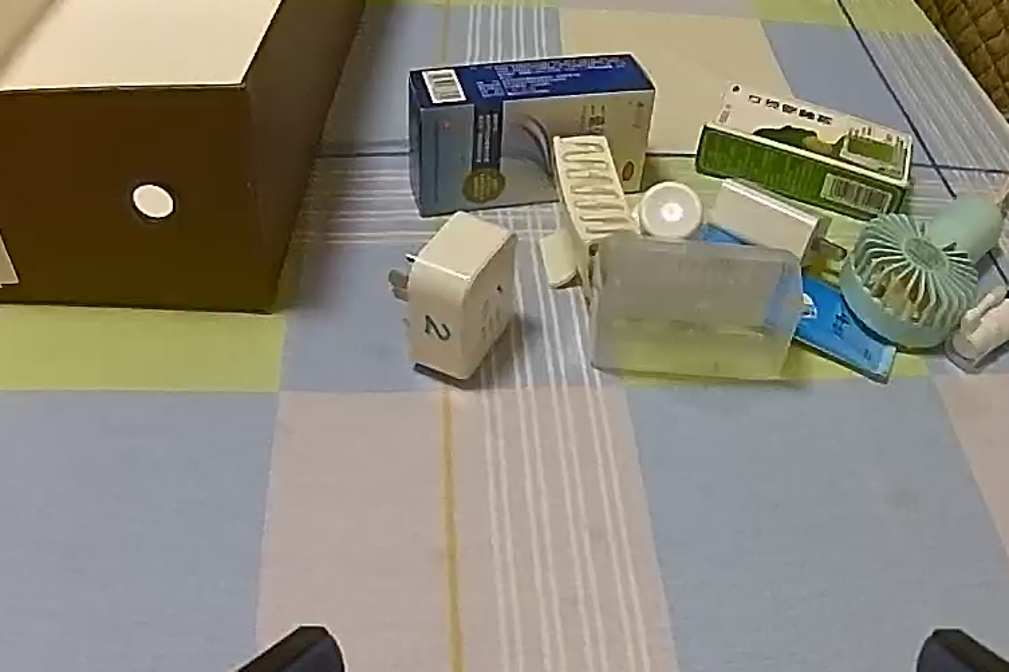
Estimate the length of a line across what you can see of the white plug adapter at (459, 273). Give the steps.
Actual size ≈ 7.0 cm
Opposite edges: (459, 213), (459, 382)
Size in pixels = 382 - 213 = 169 px
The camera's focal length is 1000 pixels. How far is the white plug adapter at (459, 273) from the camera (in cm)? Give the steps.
Depth = focal length × actual size / size in pixels = 1000 × 7.0 / 169 = 41.4 cm
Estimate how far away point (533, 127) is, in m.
0.481
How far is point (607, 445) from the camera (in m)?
0.412
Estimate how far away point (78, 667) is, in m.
0.305
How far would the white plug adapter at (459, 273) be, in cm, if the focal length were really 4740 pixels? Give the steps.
Depth = focal length × actual size / size in pixels = 4740 × 7.0 / 169 = 196.3 cm
